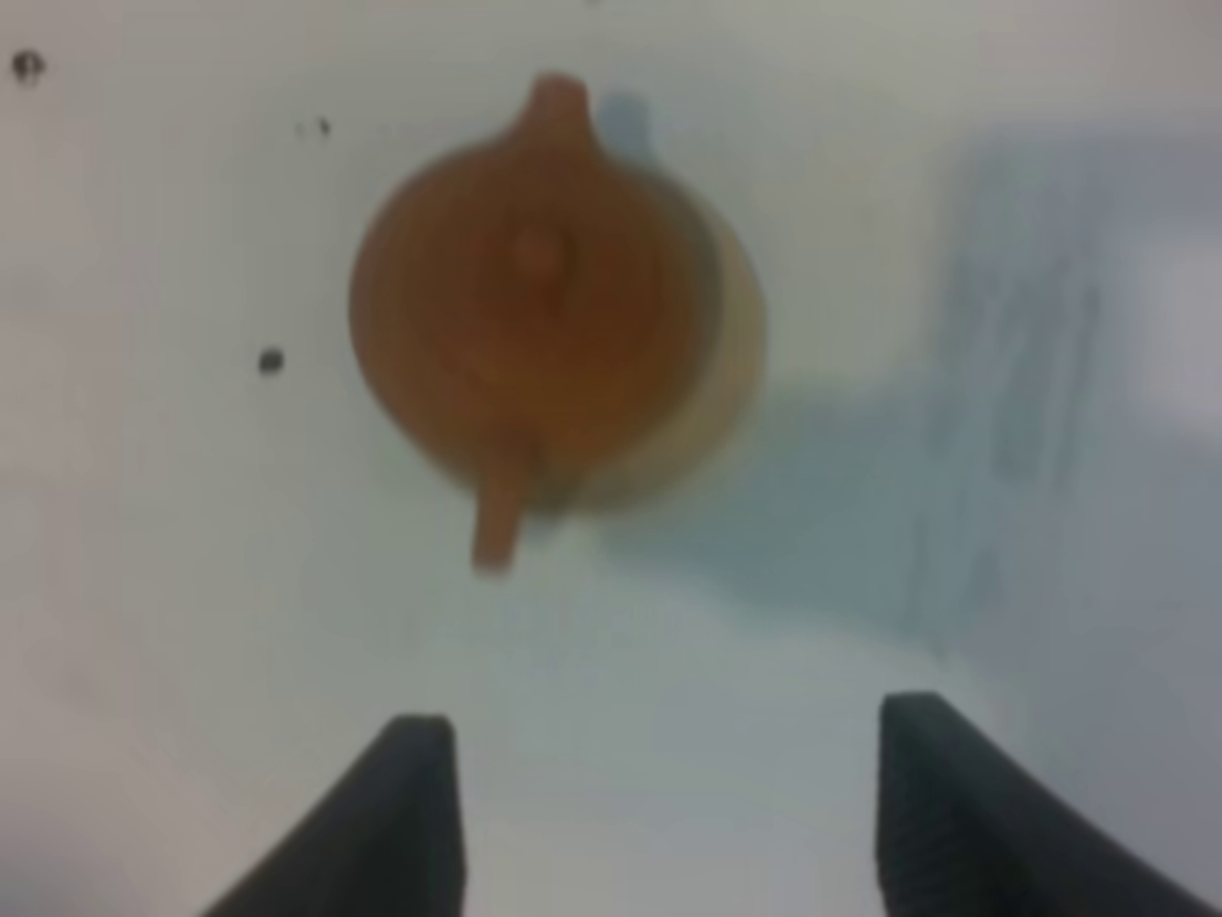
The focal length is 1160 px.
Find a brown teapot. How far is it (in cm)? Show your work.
Location: (527, 323)
Edges: (430, 169), (614, 457)
Size in pixels = sqrt((614 - 430)^2 + (457 - 169)^2) = 342 px
Actual size: about 8.7 cm
Depth = focal length * actual size / size in pixels = 1160 * 8.7 / 342 = 29.5 cm
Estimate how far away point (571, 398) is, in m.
0.278
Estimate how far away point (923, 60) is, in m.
0.351
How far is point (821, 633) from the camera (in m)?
0.326
